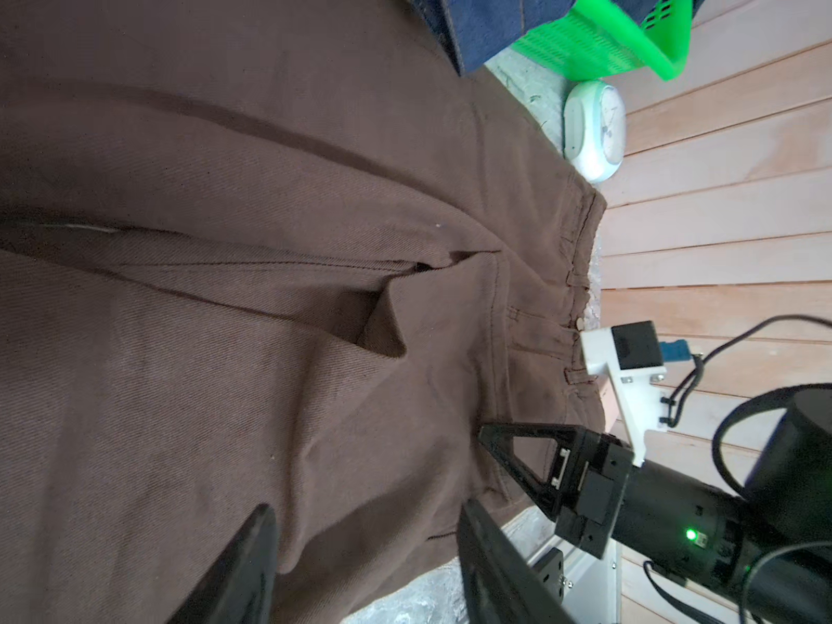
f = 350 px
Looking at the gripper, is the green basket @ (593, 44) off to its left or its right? right
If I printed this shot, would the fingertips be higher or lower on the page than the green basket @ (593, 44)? lower
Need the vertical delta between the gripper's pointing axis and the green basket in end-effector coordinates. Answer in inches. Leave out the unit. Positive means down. -6.1
